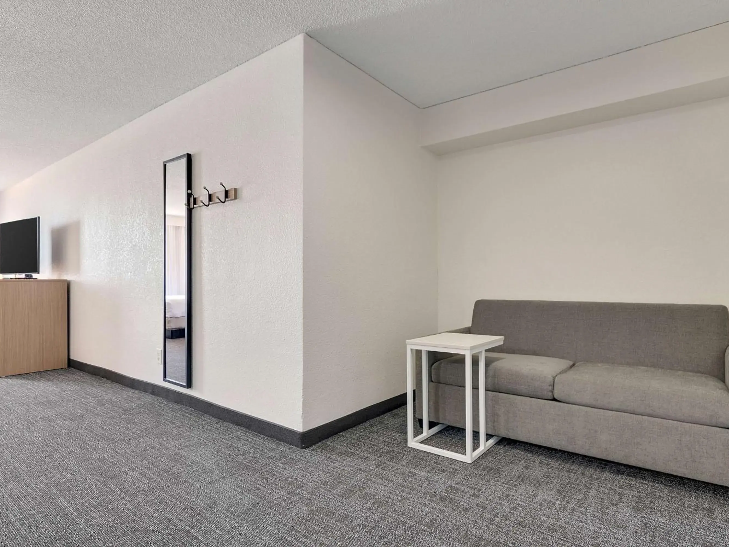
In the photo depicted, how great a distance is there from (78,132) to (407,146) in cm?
317

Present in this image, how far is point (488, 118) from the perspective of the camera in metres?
3.33

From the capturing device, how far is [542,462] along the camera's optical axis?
7.71ft

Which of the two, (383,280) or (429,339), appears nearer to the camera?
(429,339)

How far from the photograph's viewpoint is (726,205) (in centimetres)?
276

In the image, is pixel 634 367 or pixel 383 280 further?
pixel 383 280

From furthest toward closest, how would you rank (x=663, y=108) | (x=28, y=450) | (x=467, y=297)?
(x=467, y=297) > (x=663, y=108) > (x=28, y=450)

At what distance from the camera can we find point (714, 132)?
2.80 metres

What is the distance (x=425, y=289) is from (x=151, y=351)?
2.34 m

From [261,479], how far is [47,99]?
3.36 metres

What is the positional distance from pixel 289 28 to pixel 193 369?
2.39 meters

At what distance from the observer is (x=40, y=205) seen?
5.57 metres

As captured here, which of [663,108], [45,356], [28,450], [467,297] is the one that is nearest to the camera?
[28,450]

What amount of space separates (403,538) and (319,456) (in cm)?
87

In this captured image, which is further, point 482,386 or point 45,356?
point 45,356

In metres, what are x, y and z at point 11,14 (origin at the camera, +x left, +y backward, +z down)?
(1.87, -2.32, -1.37)

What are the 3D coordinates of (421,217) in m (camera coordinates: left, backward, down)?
(-0.47, -3.70, -0.47)

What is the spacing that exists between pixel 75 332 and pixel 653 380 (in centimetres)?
532

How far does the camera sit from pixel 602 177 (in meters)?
3.15

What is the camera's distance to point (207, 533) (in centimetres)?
169

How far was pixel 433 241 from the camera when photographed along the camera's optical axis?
3.86 m

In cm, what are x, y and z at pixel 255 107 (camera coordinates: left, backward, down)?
(70, -287, -108)

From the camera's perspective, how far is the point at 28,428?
2.86 meters
